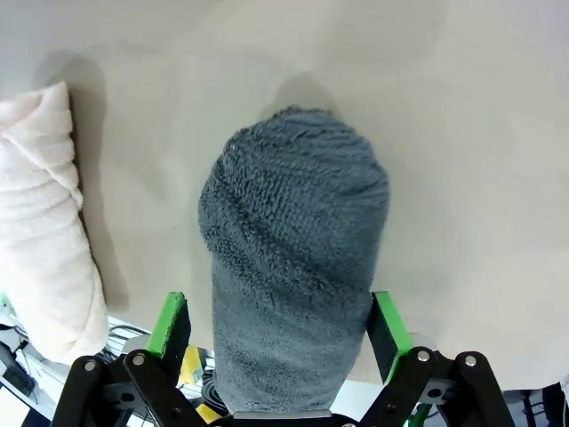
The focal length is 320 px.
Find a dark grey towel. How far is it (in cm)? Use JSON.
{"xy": [293, 249], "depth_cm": 11.6}
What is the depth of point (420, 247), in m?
0.180
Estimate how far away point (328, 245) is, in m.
0.117
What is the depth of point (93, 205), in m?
0.212
